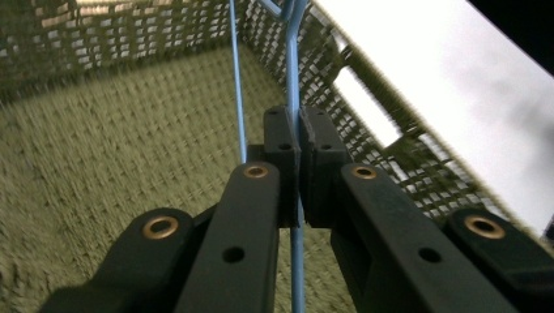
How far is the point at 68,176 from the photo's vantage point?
8.94 inches

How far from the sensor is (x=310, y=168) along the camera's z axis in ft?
0.29

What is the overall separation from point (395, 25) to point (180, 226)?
56.0cm

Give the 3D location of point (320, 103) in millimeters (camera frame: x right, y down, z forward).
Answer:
(45, -55, 296)

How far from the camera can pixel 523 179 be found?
0.41 meters

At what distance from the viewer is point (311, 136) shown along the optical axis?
9.5cm

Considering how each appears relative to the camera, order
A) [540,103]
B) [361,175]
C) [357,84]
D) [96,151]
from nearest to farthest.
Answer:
[361,175]
[96,151]
[357,84]
[540,103]

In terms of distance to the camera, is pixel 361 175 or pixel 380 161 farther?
pixel 380 161

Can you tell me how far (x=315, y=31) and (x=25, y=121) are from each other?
0.26 metres

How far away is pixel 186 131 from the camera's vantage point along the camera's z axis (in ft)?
0.91

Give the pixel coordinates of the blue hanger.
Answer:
(293,72)

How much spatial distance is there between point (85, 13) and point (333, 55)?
216mm

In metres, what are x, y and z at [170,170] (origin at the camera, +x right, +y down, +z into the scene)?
(-0.096, 0.012, 0.255)

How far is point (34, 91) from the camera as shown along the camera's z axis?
0.25m

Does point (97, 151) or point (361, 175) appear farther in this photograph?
point (97, 151)

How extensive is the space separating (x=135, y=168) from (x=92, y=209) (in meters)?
0.04

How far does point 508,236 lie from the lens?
2.38 inches

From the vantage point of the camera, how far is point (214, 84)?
31.5 cm
